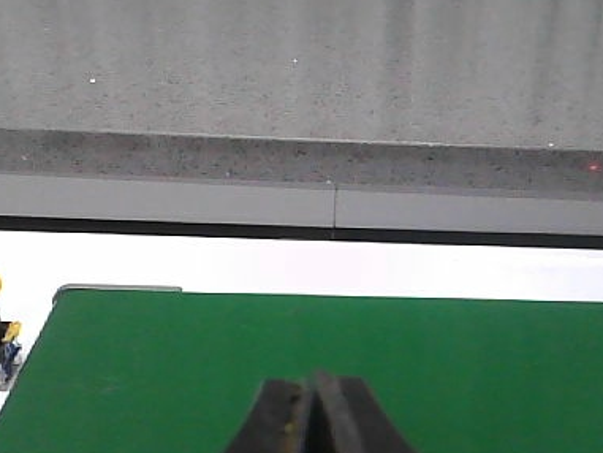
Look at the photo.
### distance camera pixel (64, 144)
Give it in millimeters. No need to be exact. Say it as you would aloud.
six hundred thirty-six millimetres

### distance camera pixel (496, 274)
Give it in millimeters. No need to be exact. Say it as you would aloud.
six hundred twenty-nine millimetres

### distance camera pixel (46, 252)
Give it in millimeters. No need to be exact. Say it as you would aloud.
six hundred forty-eight millimetres

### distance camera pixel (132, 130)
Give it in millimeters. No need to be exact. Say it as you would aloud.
six hundred thirty-one millimetres

